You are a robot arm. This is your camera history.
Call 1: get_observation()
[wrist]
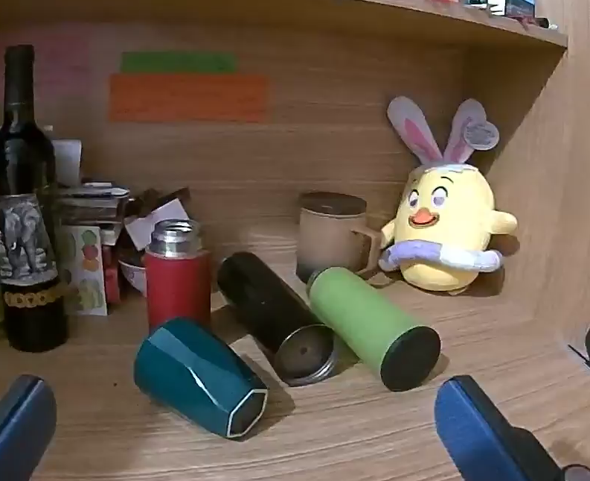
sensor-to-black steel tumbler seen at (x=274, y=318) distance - 16.1 inches
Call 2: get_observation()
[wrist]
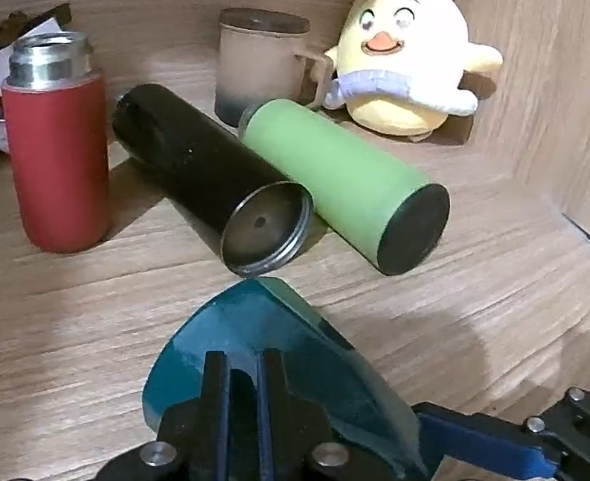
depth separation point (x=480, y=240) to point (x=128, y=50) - 2.2 inches
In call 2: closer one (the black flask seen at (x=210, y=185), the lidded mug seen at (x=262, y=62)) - the black flask
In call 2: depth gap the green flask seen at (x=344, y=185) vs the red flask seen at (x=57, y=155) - 2.6 inches
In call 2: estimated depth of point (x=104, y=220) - 10.6 inches
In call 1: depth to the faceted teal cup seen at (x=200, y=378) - 12.2 inches
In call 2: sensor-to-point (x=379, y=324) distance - 10.1 inches
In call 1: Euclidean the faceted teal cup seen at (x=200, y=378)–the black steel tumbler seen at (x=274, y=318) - 4.5 inches
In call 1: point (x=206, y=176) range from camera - 23.5 inches
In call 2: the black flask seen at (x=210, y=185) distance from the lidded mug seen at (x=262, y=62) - 8.0 inches
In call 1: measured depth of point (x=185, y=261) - 15.3 inches
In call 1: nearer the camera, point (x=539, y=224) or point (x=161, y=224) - point (x=161, y=224)
